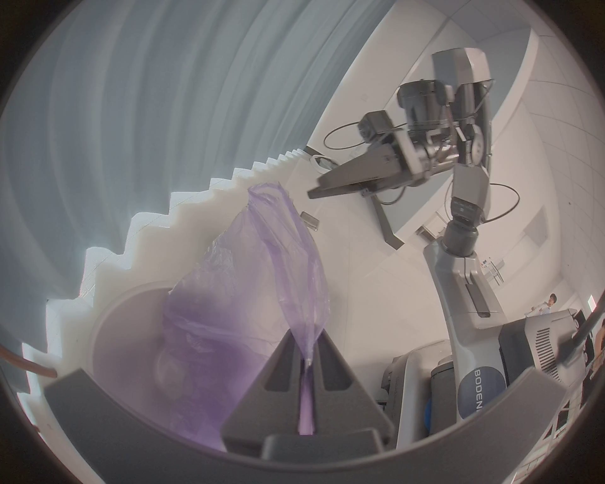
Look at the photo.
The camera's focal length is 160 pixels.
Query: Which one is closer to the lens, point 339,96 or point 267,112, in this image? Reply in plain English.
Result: The nearer one is point 267,112.
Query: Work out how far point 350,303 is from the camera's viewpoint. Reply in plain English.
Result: Around 63.8 cm.
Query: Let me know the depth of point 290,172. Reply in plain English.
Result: 124.2 cm.
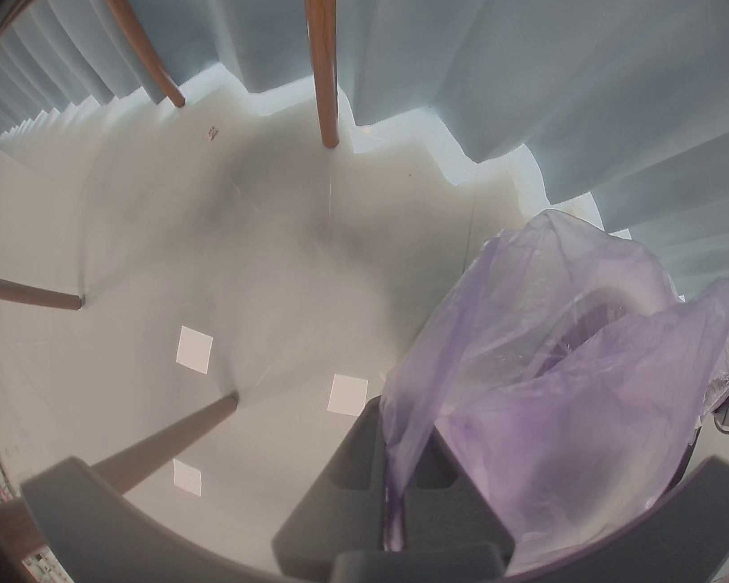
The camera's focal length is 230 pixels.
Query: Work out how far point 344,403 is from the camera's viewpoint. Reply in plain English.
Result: Around 32.6 cm.
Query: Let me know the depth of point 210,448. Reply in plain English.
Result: 30.5 cm.
